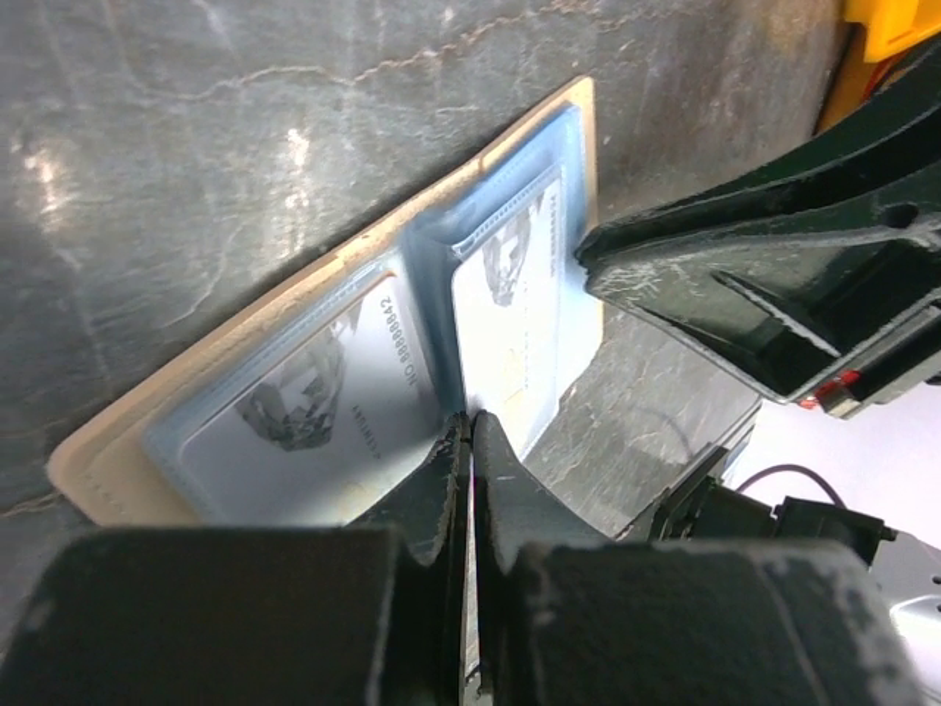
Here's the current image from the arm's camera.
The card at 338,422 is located 3.9 centimetres from the end effector's fingertips.
